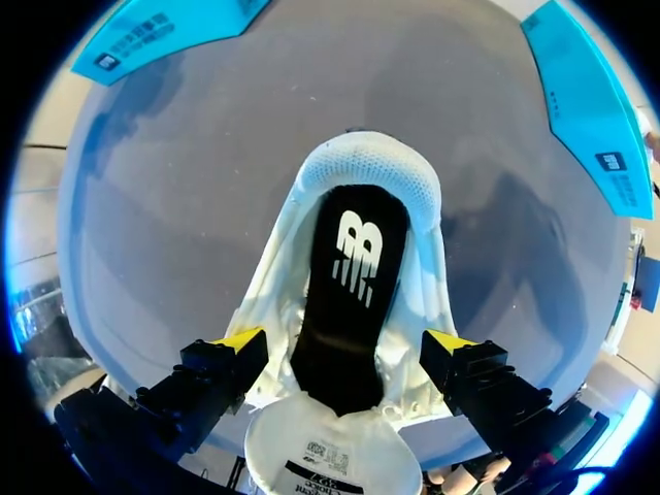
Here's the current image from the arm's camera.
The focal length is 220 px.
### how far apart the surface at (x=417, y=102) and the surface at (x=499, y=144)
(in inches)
3.8

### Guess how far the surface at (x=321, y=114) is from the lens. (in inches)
6.1

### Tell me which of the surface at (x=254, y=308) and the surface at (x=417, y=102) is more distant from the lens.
surface at (x=417, y=102)

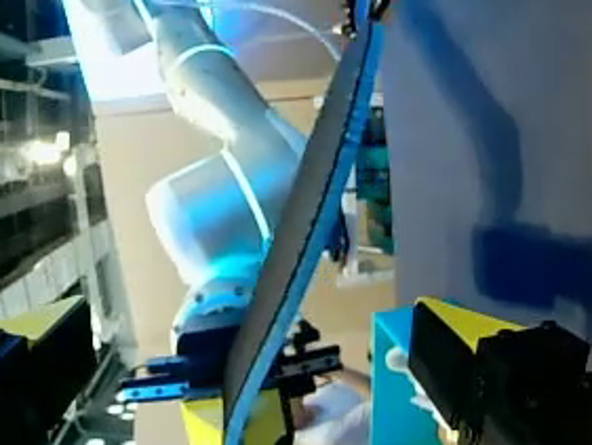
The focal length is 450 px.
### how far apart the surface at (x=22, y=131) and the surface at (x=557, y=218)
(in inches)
269.8

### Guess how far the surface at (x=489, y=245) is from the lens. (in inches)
23.1

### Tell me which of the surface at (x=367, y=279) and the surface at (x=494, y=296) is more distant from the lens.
surface at (x=367, y=279)

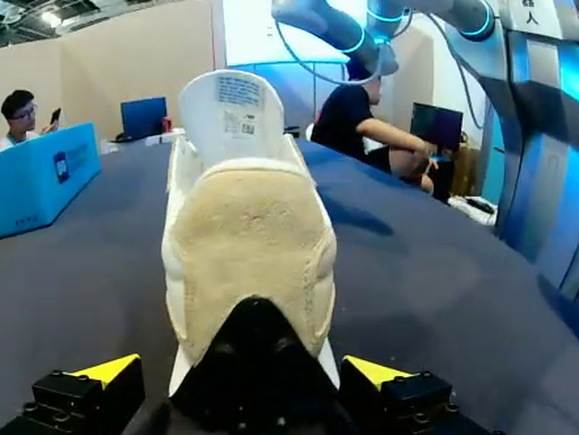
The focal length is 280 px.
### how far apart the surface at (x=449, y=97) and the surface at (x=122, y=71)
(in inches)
122.2

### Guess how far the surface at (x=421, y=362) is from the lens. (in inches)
6.0

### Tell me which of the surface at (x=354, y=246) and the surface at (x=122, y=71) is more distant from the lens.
surface at (x=122, y=71)

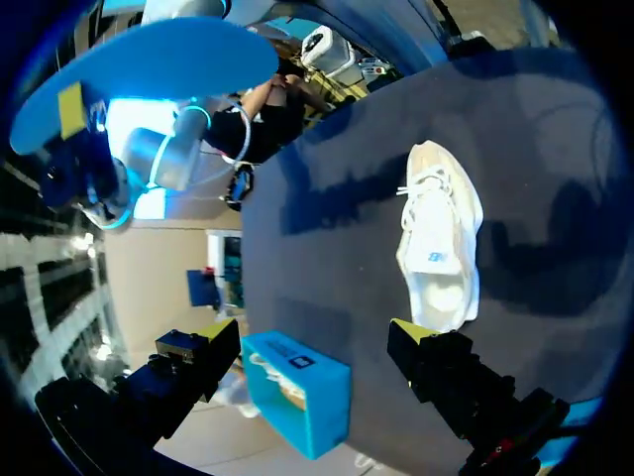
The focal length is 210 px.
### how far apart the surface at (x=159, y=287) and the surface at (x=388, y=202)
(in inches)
91.0

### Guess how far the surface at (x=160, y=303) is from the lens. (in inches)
69.0

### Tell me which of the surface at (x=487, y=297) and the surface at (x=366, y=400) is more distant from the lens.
surface at (x=366, y=400)

